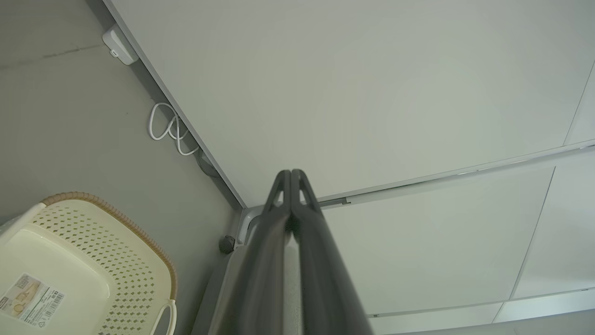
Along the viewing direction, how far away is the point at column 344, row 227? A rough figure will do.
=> 102 cm
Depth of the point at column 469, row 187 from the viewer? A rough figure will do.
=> 83 cm
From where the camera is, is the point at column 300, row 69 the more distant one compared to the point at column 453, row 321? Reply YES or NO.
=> NO
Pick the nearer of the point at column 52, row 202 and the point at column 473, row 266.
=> the point at column 52, row 202
